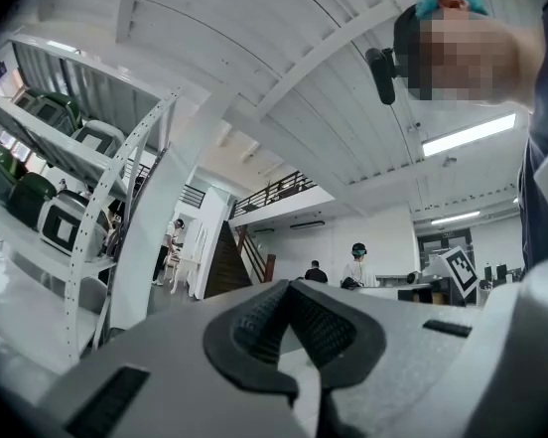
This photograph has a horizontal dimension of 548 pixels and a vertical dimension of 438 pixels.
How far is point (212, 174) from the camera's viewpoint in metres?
6.039

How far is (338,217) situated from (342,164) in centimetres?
204.1

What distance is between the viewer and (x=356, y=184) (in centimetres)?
237.9

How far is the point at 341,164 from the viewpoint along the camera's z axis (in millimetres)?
2046

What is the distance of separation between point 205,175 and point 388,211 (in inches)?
259.14

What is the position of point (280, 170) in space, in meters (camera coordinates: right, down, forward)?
(0.252, -2.045, 6.066)

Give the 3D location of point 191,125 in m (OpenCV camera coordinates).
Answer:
(-0.655, -0.706, 0.968)

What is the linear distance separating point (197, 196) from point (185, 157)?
5437mm

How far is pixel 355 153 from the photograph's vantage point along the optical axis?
1765 mm

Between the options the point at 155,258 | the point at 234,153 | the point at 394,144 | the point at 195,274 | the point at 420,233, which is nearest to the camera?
the point at 155,258

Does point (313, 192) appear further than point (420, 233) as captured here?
No

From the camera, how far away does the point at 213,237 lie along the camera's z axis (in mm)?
2889

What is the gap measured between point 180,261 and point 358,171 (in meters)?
3.708

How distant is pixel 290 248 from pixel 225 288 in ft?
7.370

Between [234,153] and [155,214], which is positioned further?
[234,153]

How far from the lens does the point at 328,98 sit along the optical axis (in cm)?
116.8

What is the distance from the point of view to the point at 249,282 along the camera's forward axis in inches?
153.10

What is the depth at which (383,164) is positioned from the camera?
5.889ft

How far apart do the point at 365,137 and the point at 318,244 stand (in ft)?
9.923

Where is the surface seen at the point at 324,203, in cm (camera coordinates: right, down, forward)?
(103.1, -32.5, 295.3)

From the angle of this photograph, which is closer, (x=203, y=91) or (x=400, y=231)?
(x=203, y=91)

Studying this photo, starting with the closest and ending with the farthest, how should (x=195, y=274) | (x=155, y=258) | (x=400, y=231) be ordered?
(x=155, y=258), (x=400, y=231), (x=195, y=274)

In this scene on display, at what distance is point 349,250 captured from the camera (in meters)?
3.258
